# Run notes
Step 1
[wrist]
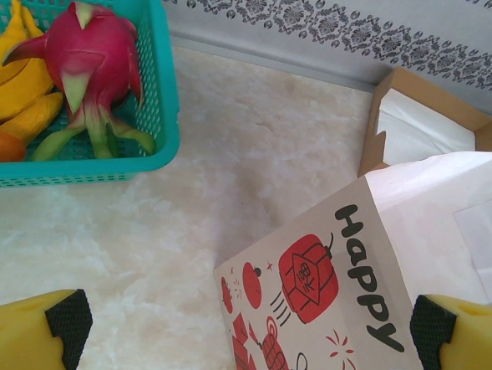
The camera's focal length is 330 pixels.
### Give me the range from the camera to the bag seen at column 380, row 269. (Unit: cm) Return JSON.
{"value_cm": 14.5}

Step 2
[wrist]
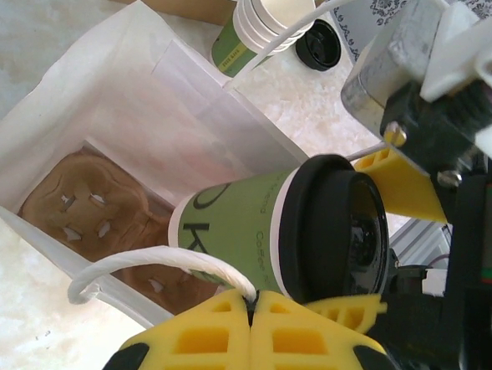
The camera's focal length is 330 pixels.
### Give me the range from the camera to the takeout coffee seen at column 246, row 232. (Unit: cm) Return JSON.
{"value_cm": 16.4}

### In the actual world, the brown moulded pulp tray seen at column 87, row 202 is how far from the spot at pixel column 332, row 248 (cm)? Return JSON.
{"value_cm": 31.4}

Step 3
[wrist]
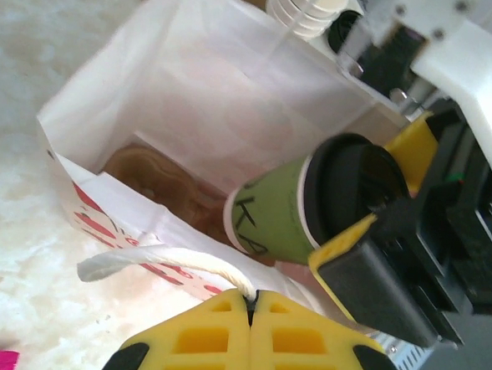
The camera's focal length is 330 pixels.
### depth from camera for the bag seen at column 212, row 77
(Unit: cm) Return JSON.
{"value_cm": 25.9}

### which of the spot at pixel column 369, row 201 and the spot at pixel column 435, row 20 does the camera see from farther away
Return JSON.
{"value": "spot at pixel column 369, row 201"}

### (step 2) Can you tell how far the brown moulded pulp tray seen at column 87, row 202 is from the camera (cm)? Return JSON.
{"value_cm": 36.9}

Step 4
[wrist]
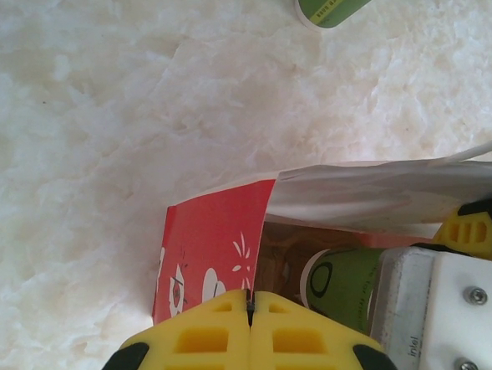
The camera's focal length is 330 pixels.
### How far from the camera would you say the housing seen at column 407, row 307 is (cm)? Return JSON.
{"value_cm": 9.5}

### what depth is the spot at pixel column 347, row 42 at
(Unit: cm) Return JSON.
{"value_cm": 41.9}

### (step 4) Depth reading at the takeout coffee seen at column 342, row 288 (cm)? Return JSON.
{"value_cm": 21.0}

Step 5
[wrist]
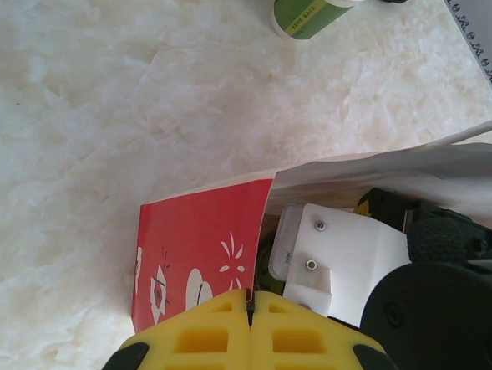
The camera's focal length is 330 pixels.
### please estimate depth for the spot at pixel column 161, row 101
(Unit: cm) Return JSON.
{"value_cm": 35.1}

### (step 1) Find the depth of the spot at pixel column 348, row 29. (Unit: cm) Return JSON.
{"value_cm": 51.8}

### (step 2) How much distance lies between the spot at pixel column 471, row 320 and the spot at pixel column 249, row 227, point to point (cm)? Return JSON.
{"value_cm": 9.6}

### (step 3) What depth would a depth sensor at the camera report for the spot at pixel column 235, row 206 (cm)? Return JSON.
{"value_cm": 25.5}

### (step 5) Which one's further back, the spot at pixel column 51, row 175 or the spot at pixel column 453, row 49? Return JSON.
{"value": "spot at pixel column 453, row 49"}

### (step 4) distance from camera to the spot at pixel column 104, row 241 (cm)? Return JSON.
{"value_cm": 31.1}

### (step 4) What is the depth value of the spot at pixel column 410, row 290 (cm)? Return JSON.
{"value_cm": 9.6}

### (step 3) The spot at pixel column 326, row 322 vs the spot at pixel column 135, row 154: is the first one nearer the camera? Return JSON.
{"value": true}

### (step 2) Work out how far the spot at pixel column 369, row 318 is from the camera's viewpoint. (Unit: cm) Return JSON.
{"value_cm": 11.0}

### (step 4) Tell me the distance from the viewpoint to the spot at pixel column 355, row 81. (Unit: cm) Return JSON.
{"value_cm": 41.8}

